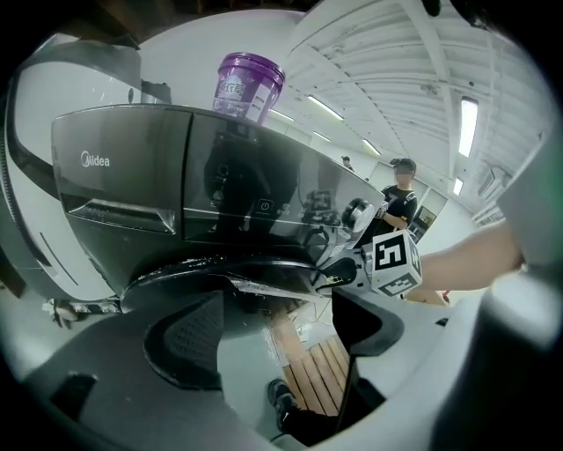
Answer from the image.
> In terms of depth, which comes first from the camera: point x=357, y=269 or point x=164, y=179? Answer in JSON.
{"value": "point x=164, y=179"}
> Give me the range from the camera to point x=202, y=238. I need it in inches. Answer in JSON.
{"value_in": 5.7}
> As seen in the photo, which lies farther from the camera: point x=186, y=267 or point x=329, y=121? Answer in JSON.
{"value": "point x=329, y=121"}
